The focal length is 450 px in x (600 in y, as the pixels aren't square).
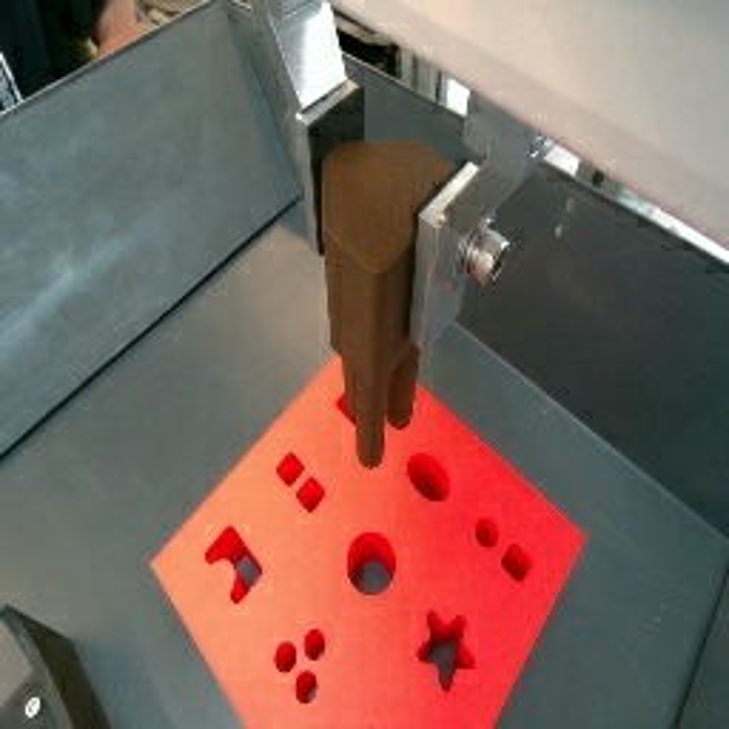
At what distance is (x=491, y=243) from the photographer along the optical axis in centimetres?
11.1

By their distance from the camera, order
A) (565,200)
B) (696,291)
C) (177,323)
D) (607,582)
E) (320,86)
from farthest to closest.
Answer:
1. (177,323)
2. (607,582)
3. (565,200)
4. (696,291)
5. (320,86)

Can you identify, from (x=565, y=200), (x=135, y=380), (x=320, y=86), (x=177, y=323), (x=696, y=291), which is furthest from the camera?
(x=177, y=323)

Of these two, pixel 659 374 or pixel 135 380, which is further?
pixel 135 380

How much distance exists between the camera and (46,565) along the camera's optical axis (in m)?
0.38

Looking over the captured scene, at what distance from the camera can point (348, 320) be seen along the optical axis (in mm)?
133

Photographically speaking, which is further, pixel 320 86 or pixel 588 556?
pixel 588 556

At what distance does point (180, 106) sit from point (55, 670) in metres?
0.42

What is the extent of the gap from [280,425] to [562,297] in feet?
0.82

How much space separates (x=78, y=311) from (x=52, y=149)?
12.3 cm

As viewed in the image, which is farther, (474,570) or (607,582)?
(607,582)

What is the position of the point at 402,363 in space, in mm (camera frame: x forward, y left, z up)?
(167, -17, 0)

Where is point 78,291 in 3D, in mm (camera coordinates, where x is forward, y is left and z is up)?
(461, 291, 57)

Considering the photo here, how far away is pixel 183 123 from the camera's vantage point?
502 mm

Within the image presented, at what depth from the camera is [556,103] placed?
0.223 feet

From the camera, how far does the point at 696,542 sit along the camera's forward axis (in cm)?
36.4

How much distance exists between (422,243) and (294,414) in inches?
11.04

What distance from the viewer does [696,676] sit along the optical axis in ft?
1.04

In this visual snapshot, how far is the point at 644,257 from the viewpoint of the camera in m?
0.31

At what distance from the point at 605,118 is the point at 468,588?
0.942 ft

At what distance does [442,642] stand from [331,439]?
0.14 meters

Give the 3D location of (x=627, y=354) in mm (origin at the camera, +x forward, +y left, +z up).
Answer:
(352, -217, 6)

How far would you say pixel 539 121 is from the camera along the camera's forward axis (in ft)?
0.23
